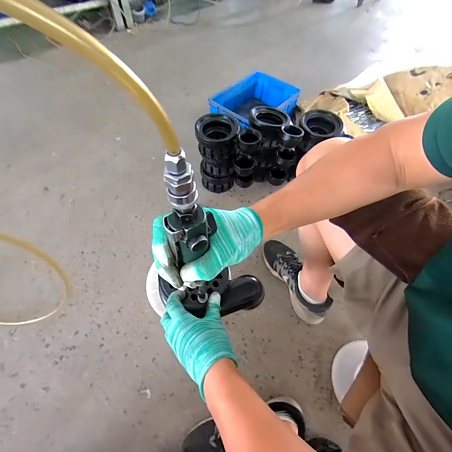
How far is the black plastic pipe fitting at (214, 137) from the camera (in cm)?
79.4
